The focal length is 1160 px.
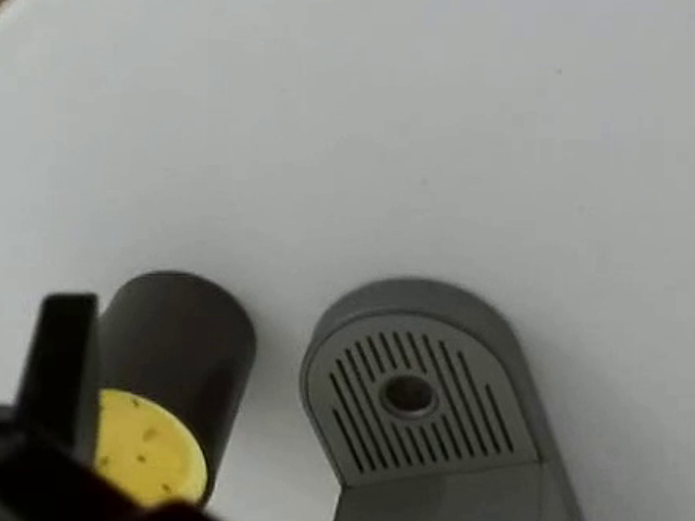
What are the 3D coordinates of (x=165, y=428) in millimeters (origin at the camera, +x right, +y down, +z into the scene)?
(-84, 77, 528)

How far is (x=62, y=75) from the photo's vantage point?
0.550 metres

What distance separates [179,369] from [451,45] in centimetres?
19.2

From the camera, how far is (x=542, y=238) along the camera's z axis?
553 mm

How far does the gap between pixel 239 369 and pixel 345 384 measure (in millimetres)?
54

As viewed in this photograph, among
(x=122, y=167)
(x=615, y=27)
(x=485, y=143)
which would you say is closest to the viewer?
(x=615, y=27)

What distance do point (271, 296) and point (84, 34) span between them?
164 millimetres

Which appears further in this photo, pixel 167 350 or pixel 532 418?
pixel 532 418

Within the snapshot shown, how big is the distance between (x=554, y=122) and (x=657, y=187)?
0.175ft

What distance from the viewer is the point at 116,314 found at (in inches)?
22.48

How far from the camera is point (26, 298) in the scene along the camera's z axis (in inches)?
24.71

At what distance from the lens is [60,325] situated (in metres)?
0.141

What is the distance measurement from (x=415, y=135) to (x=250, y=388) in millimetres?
182

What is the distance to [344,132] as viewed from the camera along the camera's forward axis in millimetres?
540

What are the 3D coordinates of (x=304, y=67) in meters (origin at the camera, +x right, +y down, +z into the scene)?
(-0.020, -0.088, 0.527)

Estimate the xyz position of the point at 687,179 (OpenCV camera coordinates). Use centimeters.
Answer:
(14.5, -3.5, 52.1)

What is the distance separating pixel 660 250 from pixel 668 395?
0.272ft

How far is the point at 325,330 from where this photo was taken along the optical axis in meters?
0.579

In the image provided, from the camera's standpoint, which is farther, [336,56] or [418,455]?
[418,455]

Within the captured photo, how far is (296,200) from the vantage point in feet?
1.854

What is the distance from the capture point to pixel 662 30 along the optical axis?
1.596 feet

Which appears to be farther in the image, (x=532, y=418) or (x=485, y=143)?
(x=532, y=418)

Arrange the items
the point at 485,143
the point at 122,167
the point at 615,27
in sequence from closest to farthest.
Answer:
the point at 615,27 < the point at 485,143 < the point at 122,167
